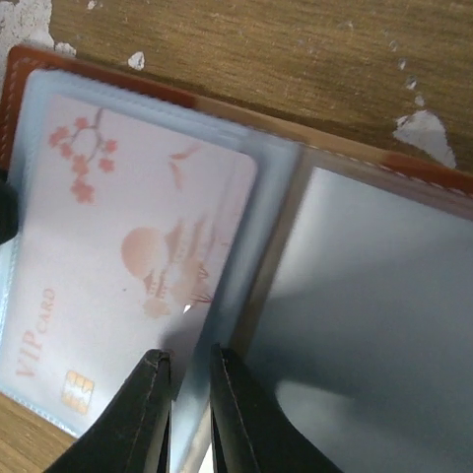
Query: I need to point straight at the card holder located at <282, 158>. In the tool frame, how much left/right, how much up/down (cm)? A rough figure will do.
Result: right: 2 cm, up: 5 cm
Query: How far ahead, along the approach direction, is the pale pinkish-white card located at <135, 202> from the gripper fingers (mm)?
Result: about 13 mm
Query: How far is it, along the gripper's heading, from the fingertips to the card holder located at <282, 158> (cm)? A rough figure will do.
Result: about 1 cm
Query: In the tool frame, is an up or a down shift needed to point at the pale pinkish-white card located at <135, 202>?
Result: up
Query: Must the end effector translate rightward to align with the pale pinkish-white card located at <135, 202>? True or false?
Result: false
